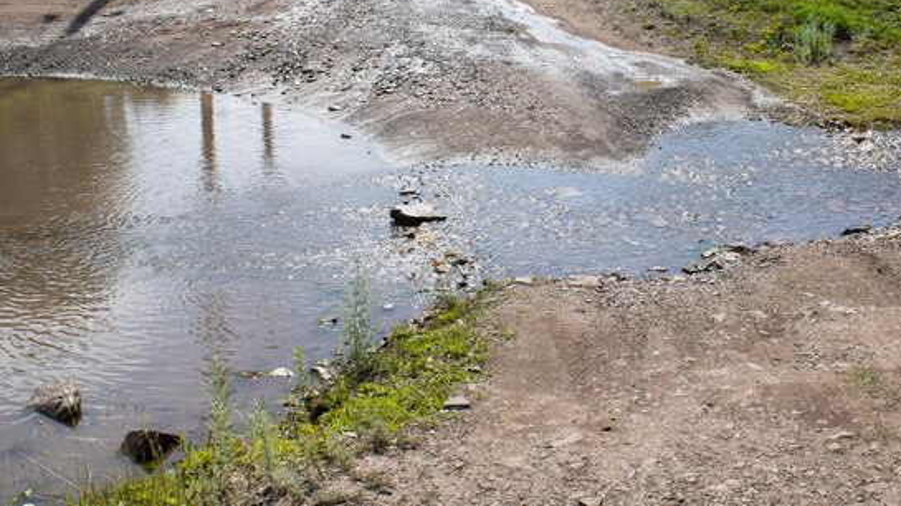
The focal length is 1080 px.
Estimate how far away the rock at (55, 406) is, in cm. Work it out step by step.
Endpoints: (28, 402), (82, 402)
True size ≈ 27.0 cm
Size in the image = 82 - 28 = 54 px
Distance from the camera = focal length × true size / size in the image = 1080 × 27.0 / 54 = 540.0 cm
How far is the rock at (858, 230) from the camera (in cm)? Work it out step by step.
Endpoints: (840, 232), (871, 228)
True size ≈ 22.7 cm
Size in the image = √((871 - 840)² + (232 - 228)²) = 31 px
Distance from the camera = focal length × true size / size in the image = 1080 × 22.7 / 31 = 790.8 cm
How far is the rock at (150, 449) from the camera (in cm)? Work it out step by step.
Endpoints: (124, 436), (180, 446)
True size ≈ 26.7 cm
Size in the image = √((180 - 124)² + (446 - 436)²) = 57 px
Distance from the camera = focal length × true size / size in the image = 1080 × 26.7 / 57 = 505.9 cm
